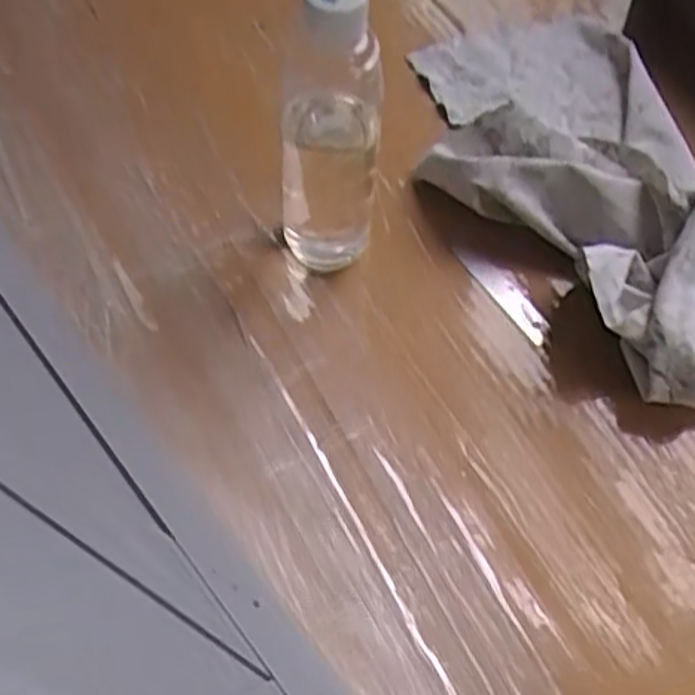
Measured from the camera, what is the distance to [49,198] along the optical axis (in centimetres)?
57.9

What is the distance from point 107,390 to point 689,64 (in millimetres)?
532

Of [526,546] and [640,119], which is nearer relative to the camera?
[526,546]

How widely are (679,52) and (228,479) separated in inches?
20.45

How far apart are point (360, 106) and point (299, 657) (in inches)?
11.96

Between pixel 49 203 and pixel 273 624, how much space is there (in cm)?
32.9

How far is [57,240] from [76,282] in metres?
0.03

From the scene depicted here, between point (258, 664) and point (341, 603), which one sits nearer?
point (258, 664)

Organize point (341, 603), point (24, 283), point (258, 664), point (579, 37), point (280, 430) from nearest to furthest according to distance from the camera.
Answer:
point (258, 664) < point (341, 603) < point (280, 430) < point (24, 283) < point (579, 37)

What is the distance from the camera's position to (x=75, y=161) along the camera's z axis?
0.69 meters

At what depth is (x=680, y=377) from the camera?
481 mm

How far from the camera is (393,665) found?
0.43 m

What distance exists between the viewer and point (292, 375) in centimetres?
51.7

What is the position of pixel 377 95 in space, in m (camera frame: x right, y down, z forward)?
(0.016, -0.134, 0.459)

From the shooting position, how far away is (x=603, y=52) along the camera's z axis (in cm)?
66.3

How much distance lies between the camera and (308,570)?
0.45m

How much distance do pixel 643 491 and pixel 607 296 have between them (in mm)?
115

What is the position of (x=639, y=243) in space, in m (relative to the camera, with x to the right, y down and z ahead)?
(0.180, -0.064, 0.523)

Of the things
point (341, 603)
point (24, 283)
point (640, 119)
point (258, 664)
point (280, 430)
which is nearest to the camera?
point (258, 664)

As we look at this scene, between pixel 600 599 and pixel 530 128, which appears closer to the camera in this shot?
pixel 600 599

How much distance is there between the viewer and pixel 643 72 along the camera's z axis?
2.046 ft

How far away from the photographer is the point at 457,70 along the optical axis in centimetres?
66.2

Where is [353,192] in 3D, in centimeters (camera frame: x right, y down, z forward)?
(0.4, -9.6, 53.4)
